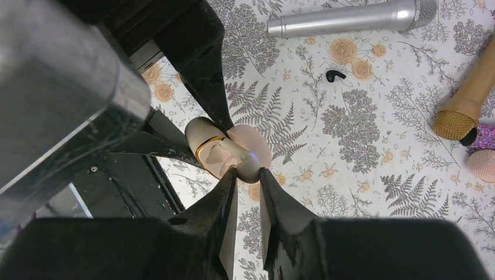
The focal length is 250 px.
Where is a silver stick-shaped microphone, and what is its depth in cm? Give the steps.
Location: (397, 14)
Edges: (266, 23), (435, 13)
Size in pixels = √((435 − 266)² + (23 − 13)²) = 169 px
Actual size ≈ 23.2 cm
Depth = focal length × actual size ÷ size in pixels = 250 × 23.2 ÷ 169 = 34.3 cm
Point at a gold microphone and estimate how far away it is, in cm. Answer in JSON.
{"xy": [457, 116], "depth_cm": 34.8}
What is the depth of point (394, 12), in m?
0.343
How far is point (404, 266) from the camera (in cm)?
2.9
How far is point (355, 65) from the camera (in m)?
0.387
